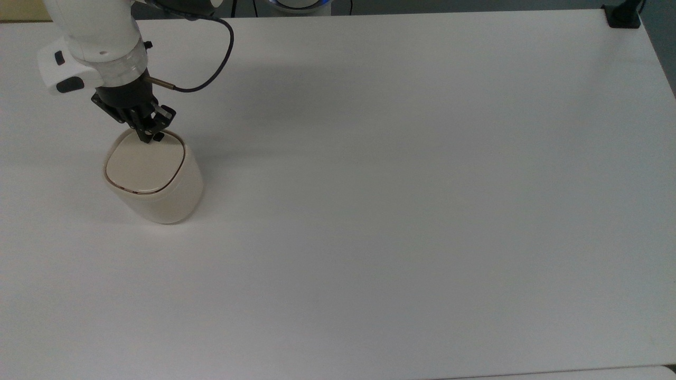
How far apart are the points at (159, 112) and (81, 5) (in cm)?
22.0
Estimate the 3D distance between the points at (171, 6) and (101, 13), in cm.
8.4
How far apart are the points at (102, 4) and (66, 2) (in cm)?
3.3
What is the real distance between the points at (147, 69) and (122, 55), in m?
0.075
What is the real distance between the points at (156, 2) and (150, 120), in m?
0.222
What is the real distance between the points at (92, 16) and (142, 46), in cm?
9.6
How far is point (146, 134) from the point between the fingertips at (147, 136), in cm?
2.2
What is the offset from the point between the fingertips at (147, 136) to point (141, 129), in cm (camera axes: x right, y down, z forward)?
0.8, -0.7, -4.6
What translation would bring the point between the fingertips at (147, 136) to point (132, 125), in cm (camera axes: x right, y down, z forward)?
-0.6, -1.2, -4.5
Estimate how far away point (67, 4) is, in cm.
48.9
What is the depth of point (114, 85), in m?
0.606
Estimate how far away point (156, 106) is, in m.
0.695
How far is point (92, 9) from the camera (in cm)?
50.1
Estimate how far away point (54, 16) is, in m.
0.509
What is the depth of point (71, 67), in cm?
57.2
